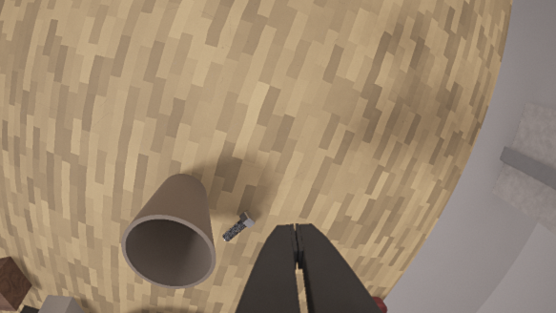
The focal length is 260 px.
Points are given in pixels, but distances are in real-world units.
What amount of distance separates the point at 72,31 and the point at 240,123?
0.185 meters

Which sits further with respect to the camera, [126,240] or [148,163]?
[148,163]

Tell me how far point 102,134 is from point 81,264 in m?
0.181

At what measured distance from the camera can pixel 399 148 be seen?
26.6 cm

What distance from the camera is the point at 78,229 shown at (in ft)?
0.734

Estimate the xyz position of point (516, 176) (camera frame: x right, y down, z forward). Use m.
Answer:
(1.999, 0.148, 1.519)

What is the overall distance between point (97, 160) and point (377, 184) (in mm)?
293

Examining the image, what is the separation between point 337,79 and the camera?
22.7 centimetres

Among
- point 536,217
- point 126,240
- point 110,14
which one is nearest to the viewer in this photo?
point 126,240

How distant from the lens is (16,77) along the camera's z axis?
15.7 centimetres

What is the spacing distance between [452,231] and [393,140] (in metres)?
2.101

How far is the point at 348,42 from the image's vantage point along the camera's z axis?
21.7 centimetres

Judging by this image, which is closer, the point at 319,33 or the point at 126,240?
the point at 126,240

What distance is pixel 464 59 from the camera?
0.246m

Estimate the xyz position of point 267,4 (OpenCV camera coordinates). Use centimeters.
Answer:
(-0.8, -12.9, 19.4)

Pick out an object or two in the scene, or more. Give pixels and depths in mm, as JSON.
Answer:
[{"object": "bolt", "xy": [239, 225], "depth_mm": 246}, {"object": "cup", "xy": [173, 241], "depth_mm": 205}]

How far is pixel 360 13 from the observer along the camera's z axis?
8.25 inches

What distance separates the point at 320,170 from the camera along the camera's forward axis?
0.255m
